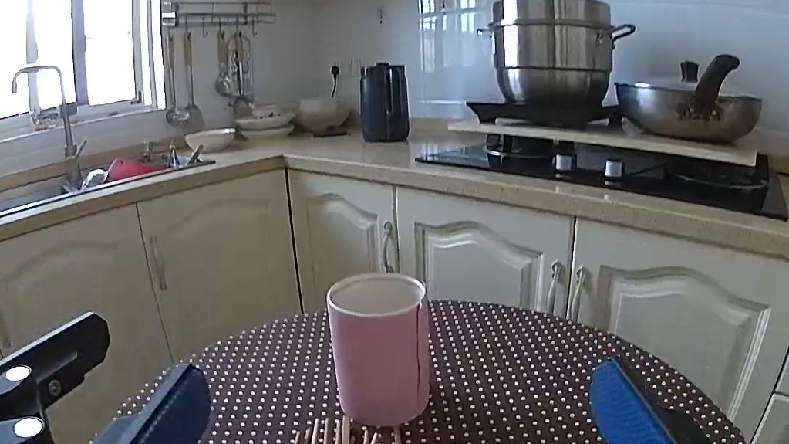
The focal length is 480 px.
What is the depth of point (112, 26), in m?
1.381
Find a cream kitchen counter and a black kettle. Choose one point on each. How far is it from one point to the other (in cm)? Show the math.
Cream kitchen counter: pixel (552, 194), depth ≈ 76.1 cm
Black kettle: pixel (385, 113), depth ≈ 135.1 cm
Offset in the image plane ≈ 40.6 cm
Depth offset = 135.1 − 76.1 = 59.0 cm
Total distance = √(offset in the image plane² + depth offset²) = √(40.6² + 59.0²) = 71.6 cm
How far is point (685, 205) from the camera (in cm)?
65.4
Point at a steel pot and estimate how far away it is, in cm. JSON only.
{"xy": [552, 52], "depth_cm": 90.5}
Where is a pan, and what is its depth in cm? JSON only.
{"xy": [687, 113], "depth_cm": 70.0}
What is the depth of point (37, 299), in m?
0.815
